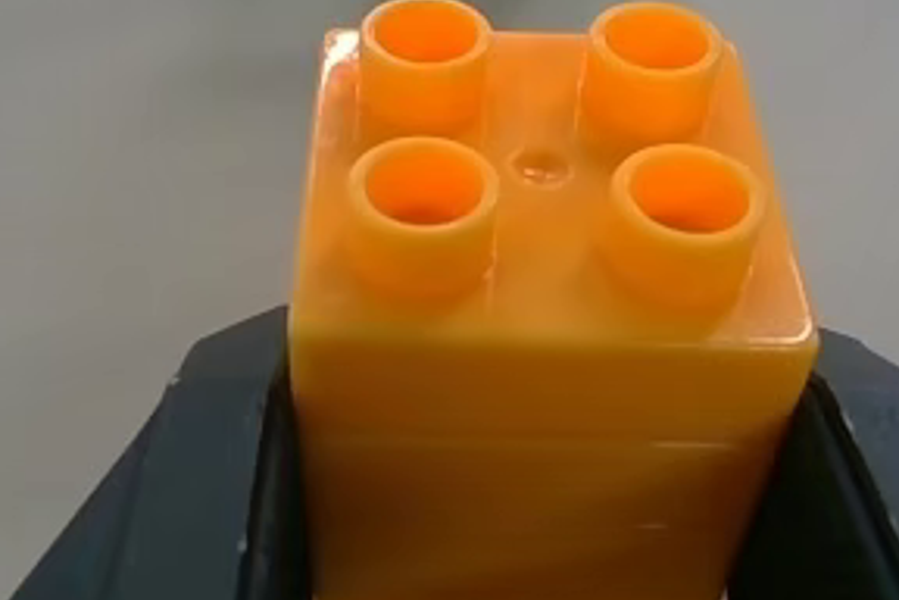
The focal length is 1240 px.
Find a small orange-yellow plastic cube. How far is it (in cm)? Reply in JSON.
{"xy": [554, 342], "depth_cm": 7.4}
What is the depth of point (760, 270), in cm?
7.8
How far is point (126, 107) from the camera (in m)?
0.134
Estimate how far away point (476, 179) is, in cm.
7.6
